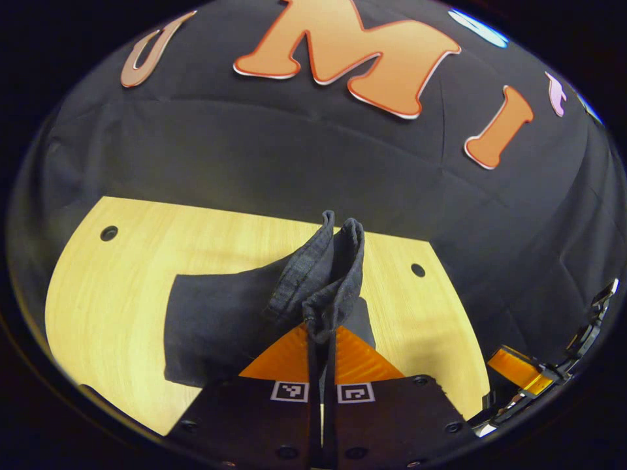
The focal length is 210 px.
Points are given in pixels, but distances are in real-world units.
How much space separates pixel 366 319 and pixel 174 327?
36.6 centimetres

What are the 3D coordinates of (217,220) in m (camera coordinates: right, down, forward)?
(-0.244, -0.043, 0.488)

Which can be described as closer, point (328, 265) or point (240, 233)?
point (328, 265)

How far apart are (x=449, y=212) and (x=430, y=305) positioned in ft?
1.11

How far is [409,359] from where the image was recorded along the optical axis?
0.33m

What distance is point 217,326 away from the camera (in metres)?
0.29

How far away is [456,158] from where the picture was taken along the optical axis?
416mm

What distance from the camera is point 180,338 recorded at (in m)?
0.25

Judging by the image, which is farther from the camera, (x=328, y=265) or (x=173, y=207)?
(x=173, y=207)

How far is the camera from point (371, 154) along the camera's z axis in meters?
0.45

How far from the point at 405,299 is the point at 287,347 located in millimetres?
438

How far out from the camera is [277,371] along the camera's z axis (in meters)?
0.08

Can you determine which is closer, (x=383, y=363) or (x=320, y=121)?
(x=383, y=363)

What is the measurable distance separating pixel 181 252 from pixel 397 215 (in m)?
0.58

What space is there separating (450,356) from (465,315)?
0.17 metres

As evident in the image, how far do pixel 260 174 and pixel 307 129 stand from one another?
0.16 metres

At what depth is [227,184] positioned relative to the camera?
18.19 inches

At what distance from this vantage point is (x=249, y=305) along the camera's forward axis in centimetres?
33.1

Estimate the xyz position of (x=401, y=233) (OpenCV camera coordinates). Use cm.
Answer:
(28.6, -0.7, 63.8)

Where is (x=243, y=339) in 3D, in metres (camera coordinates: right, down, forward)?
(-0.111, 0.185, 0.277)

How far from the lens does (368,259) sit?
529mm

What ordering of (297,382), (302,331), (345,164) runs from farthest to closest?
(345,164), (302,331), (297,382)

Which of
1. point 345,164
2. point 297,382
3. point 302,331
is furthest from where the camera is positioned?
point 345,164
